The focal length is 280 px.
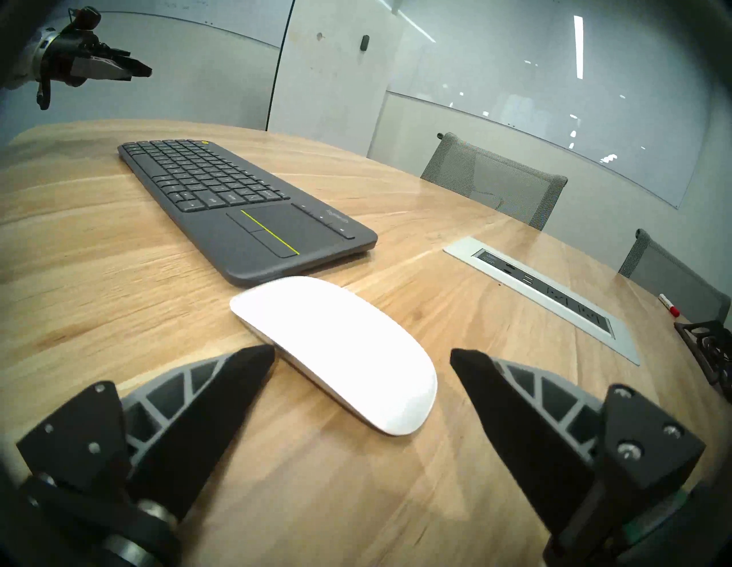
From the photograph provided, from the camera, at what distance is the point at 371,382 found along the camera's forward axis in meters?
0.108

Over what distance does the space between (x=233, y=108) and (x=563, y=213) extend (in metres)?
2.699

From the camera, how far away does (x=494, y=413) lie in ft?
0.261

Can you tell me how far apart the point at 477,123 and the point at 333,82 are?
1.302 m

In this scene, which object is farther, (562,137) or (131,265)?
(562,137)

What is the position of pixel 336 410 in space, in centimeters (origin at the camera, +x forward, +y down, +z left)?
(11.1, 5.5, 1.1)

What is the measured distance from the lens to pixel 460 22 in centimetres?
215.2

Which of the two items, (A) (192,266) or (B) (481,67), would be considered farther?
(B) (481,67)

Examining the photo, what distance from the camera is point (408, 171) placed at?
9.337 feet

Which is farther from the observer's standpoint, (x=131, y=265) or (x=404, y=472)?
(x=131, y=265)

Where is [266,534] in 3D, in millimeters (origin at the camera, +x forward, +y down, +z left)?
(68, 76, 28)

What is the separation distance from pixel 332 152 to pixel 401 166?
7.346 feet

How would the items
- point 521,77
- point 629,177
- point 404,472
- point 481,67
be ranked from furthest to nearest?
point 481,67 → point 521,77 → point 629,177 → point 404,472

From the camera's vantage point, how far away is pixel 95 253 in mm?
144

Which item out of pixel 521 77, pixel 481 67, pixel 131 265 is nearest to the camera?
pixel 131 265

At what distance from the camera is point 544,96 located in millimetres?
1954

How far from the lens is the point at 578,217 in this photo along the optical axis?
203.2cm

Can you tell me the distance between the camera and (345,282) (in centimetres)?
20.2

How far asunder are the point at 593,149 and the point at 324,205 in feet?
8.474

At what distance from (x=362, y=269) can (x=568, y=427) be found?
0.182 m

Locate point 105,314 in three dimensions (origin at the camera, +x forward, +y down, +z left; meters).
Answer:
(0.113, 0.018, 0.122)

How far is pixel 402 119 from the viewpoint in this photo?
108.08 inches

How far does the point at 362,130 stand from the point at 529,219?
2232mm
